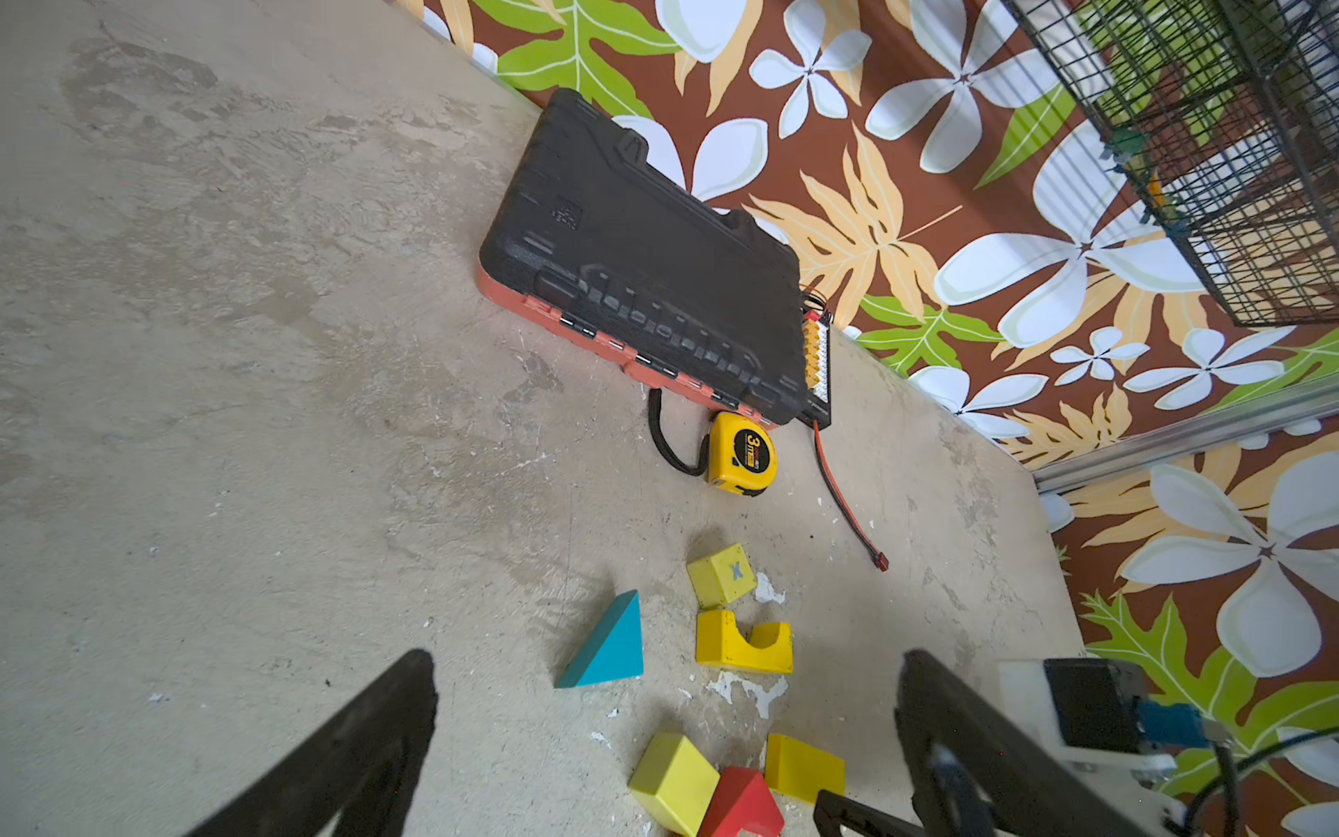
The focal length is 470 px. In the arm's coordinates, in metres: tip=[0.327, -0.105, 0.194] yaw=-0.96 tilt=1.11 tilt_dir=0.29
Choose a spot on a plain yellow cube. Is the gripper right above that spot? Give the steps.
Plain yellow cube: pixel (671, 782)
Where the gripper would land: (454, 709)
Error right in the image ≈ 0.104 m
Error up in the image ≈ -0.030 m
Image right, in the arm's axes = (cos(yaw), sin(yaw)) = (cos(-0.96), sin(-0.96)) = (0.574, -0.819)
Image up, in the arm's axes = (-sin(yaw), cos(yaw)) = (0.819, 0.574)
Move = error right * image right + error up * image up = 0.104 * (0.574, -0.819) + (-0.030) * (0.819, 0.574) = (0.035, -0.102) m
New position = tip + move = (0.327, -0.105) + (0.035, -0.102) = (0.362, -0.207) m
Distance to move = sqrt(0.035^2 + (-0.102)^2) = 0.108 m
Lined up (within 0.02 m)? 0.108 >= 0.02, so no
